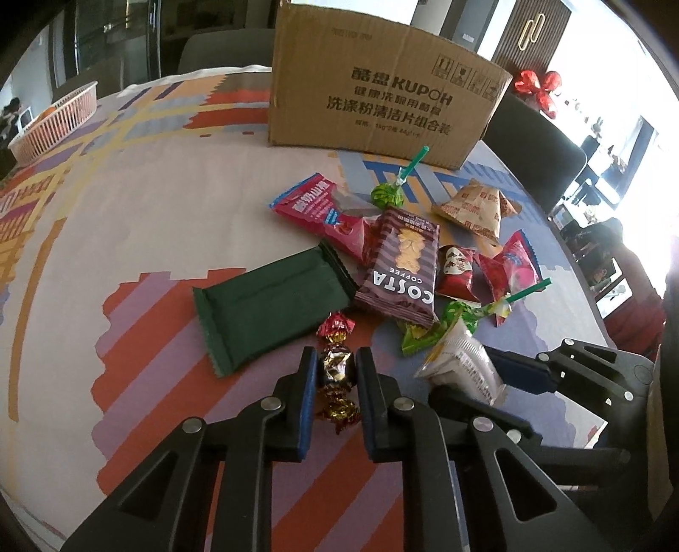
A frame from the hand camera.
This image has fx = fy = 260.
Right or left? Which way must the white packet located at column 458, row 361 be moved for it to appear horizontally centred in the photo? left
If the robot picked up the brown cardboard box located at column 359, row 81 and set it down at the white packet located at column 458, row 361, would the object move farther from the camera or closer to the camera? closer
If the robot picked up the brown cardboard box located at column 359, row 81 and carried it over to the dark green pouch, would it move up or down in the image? down
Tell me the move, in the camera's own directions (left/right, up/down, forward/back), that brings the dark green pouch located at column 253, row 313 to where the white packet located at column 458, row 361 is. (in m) right: 0.098, down: 0.020 and back: 0.026
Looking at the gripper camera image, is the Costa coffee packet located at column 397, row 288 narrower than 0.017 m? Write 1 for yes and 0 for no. 0
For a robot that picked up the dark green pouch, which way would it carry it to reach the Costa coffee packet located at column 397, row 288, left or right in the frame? right
